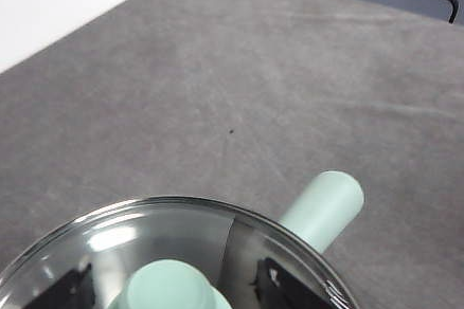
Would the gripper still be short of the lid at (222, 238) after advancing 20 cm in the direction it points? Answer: No
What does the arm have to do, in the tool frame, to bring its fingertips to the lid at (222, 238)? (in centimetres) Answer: 2.2 cm right, then 4.8 cm down, then 10.3 cm forward
